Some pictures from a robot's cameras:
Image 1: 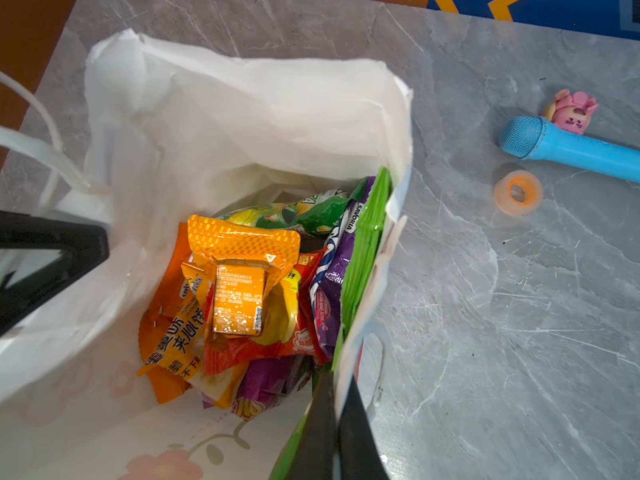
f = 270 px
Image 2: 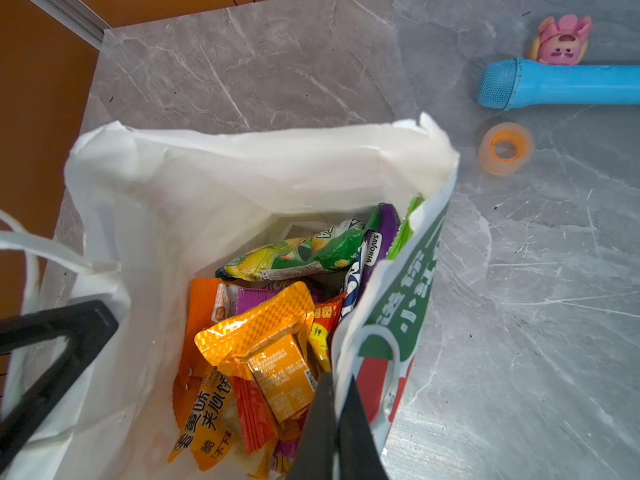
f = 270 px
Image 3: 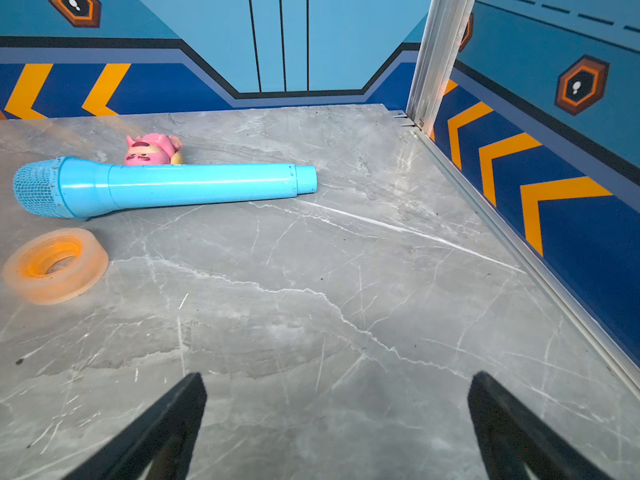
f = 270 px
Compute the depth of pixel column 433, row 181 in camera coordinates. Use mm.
304
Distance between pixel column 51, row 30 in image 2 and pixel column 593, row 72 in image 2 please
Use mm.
869
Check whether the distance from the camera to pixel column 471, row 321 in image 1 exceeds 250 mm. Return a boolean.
True
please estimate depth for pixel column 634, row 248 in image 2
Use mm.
247
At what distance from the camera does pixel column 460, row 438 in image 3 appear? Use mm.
150
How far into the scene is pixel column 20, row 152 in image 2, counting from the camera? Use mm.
520
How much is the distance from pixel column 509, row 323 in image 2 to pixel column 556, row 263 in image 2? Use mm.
76
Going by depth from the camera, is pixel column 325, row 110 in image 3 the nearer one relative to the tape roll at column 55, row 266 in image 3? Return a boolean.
False
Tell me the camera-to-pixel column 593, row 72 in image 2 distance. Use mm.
247
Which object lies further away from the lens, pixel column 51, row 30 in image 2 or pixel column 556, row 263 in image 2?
pixel column 51, row 30 in image 2
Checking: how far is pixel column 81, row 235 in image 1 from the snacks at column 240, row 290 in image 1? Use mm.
80
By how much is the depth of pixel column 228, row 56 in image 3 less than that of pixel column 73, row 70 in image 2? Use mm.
206
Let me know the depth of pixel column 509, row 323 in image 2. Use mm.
275
